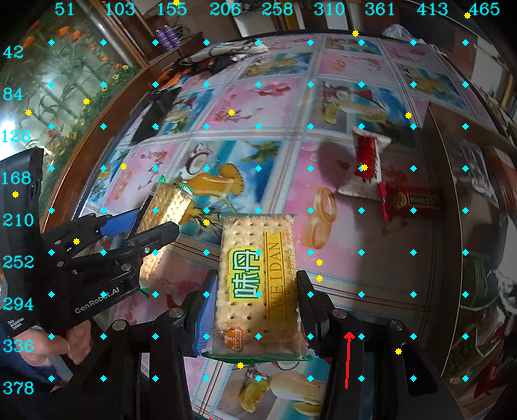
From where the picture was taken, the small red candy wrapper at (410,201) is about 12.0 centimeters away.
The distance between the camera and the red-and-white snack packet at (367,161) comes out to 14.3 centimeters.
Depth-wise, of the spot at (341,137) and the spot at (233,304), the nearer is the spot at (233,304).
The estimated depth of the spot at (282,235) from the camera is 12.7 centimeters.
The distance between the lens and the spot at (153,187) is 17.8 centimeters.
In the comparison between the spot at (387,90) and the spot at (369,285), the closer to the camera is the spot at (369,285).
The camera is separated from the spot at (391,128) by 16.6 centimeters.
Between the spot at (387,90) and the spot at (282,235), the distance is 26.9 centimeters.
